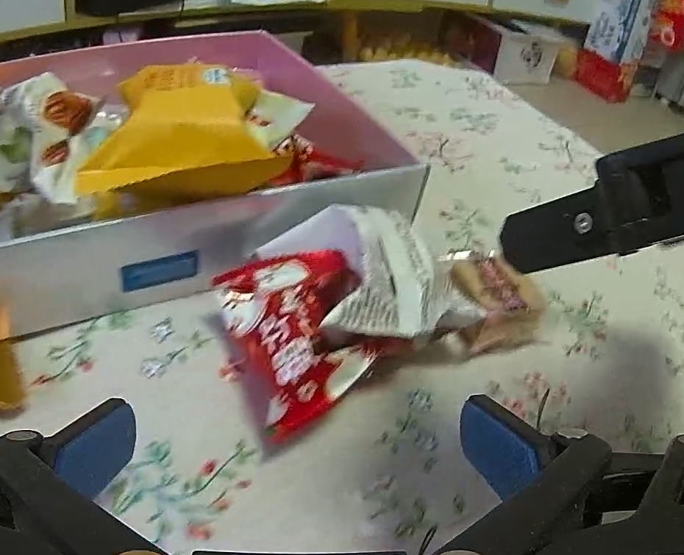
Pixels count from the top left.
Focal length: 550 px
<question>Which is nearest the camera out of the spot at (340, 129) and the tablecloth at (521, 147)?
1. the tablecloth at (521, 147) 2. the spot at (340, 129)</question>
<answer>2</answer>
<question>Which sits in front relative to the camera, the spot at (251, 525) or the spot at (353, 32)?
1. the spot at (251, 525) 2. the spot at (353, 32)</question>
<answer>1</answer>
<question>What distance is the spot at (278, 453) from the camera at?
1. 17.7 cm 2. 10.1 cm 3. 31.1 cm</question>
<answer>1</answer>
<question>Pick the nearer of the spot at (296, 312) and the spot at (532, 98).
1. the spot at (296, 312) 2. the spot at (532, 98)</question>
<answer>1</answer>
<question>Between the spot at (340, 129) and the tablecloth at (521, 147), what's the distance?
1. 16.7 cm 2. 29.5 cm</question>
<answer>1</answer>
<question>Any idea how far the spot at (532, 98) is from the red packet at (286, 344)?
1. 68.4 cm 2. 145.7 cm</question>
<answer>2</answer>
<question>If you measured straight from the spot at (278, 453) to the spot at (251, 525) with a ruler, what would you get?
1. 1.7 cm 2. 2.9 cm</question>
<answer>2</answer>
